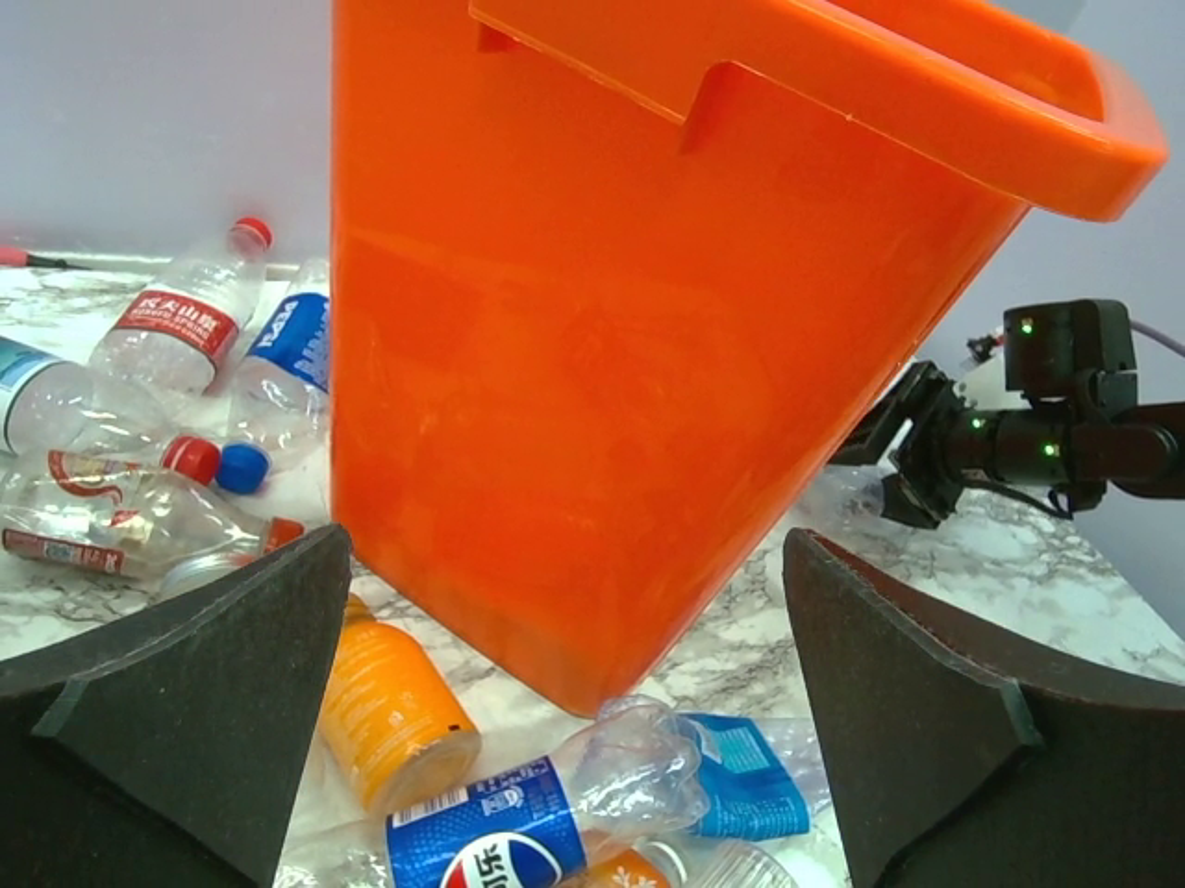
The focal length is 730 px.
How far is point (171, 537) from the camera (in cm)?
40.2
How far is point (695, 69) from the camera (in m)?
0.19
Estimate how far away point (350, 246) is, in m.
0.32
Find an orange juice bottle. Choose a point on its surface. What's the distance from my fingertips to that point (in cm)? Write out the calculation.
Where the fingertips would meet: pixel (565, 545), depth ≈ 14.9 cm
Orange juice bottle: pixel (400, 735), depth ≈ 33.6 cm
Forward = object depth - fingertip depth = 33.6 - 14.9 = 18.7 cm
Right of the fingertips ≈ -8.5 cm
Down from the fingertips ≈ 11.3 cm
Straight-line distance = √(forward² + right² + down²) = √(18.7² + (-8.5)² + 11.3²) = 23.4 cm
